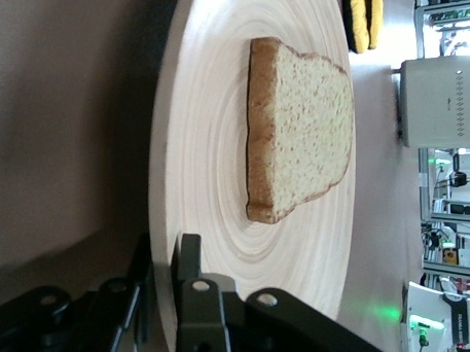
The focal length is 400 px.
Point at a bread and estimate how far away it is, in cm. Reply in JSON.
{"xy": [300, 117], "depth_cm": 27.9}
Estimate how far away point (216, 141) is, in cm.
22.5
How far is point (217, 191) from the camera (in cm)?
22.5
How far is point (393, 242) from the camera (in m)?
0.96
